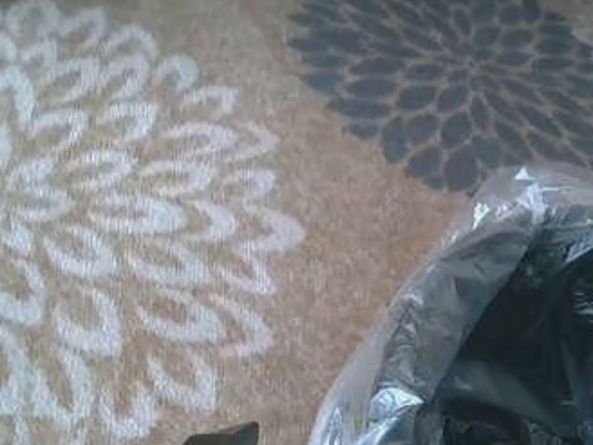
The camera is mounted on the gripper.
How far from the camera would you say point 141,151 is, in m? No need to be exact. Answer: About 0.58 metres.
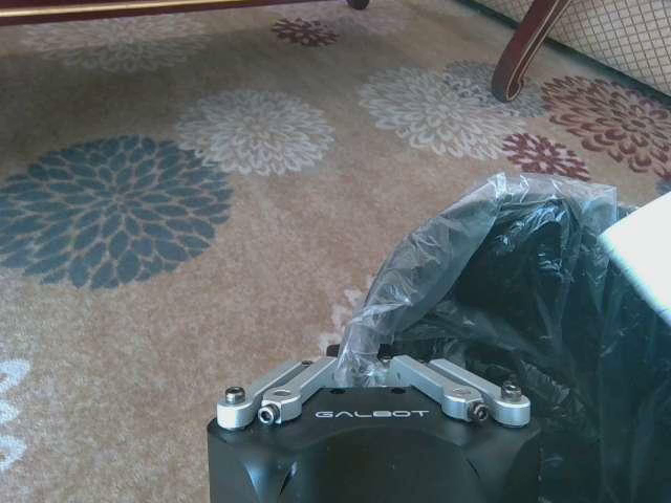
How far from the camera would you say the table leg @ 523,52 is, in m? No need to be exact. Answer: About 1.05 metres.
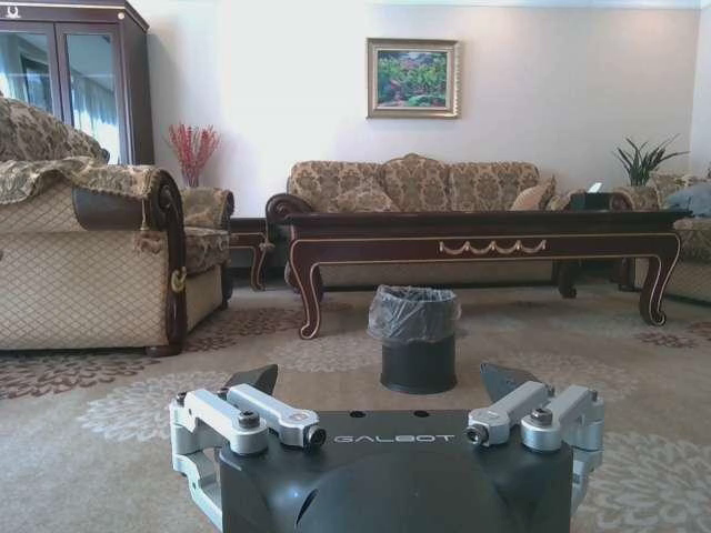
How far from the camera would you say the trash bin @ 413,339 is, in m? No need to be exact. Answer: About 1.20 metres.
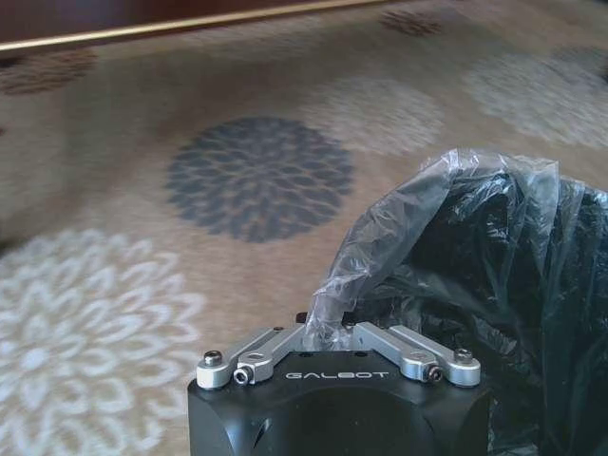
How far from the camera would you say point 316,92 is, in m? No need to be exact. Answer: About 0.95 metres.
